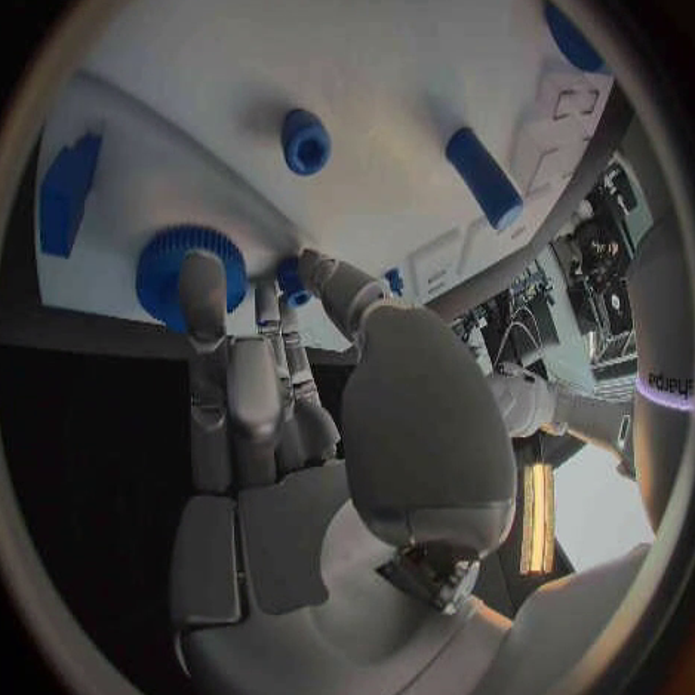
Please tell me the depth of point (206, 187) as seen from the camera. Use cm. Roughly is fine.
6 cm.
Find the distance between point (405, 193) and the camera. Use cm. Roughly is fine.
Depth: 10 cm.
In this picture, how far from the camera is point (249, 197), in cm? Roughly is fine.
Approximately 7 cm.
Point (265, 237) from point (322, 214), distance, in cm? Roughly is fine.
Close to 3 cm.
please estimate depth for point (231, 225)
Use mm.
Around 78 mm.
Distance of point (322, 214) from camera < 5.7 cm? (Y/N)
N
